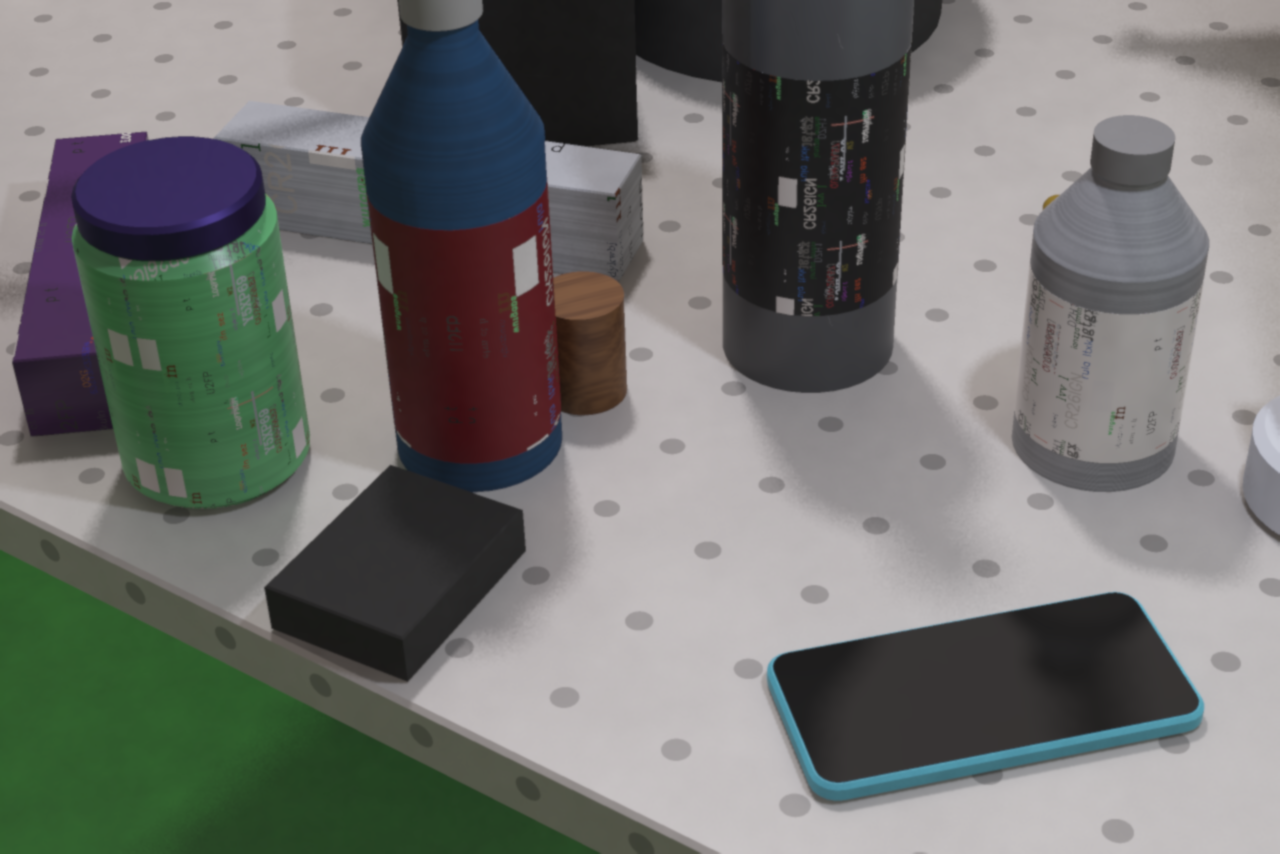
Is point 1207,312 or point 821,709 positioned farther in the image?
point 1207,312

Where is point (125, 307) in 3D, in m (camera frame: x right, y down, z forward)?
(-0.193, -0.045, 0.781)

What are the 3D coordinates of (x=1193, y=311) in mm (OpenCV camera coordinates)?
(213, -44, 802)

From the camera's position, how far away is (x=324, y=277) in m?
0.980

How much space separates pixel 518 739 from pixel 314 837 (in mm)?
1149

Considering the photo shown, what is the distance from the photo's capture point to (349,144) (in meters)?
0.983

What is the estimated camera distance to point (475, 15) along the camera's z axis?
0.750 m

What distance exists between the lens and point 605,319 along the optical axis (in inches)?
33.97

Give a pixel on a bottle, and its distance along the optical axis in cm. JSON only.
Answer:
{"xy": [463, 256], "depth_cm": 78.0}

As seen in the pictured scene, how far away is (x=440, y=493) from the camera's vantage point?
0.813 metres

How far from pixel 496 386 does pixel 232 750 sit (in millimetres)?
1187

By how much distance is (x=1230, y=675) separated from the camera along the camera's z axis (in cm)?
75.4

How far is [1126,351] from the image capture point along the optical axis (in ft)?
2.615

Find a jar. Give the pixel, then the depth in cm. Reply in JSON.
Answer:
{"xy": [191, 320], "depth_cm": 78.3}

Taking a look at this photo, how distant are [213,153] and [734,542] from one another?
253 mm

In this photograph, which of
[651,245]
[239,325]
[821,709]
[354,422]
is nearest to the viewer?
[821,709]

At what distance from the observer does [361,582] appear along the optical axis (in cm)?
77.2

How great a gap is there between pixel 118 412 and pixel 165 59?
397mm

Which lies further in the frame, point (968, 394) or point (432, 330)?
point (968, 394)
